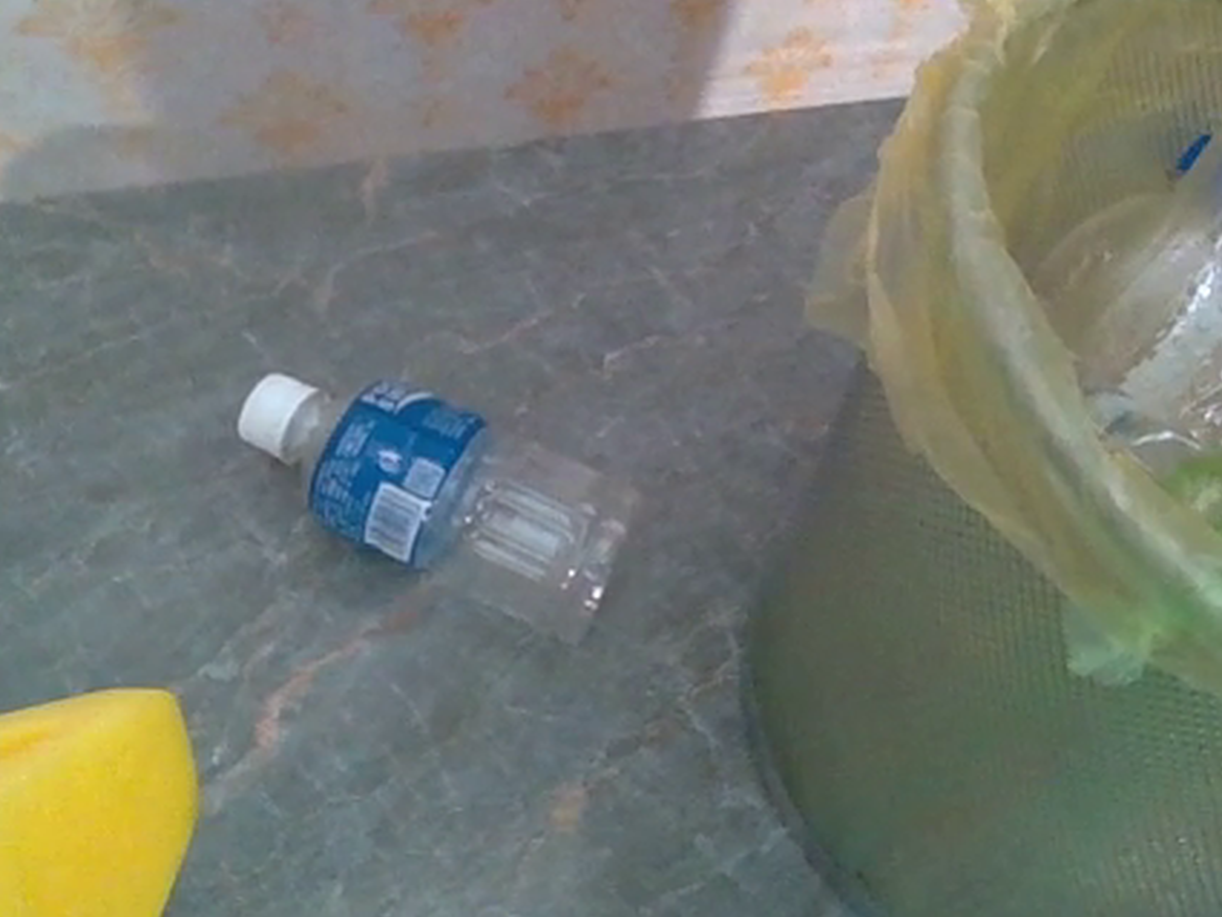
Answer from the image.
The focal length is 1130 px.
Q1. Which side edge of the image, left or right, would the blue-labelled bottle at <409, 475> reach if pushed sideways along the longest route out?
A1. Right

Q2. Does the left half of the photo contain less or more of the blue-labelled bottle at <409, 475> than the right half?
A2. More

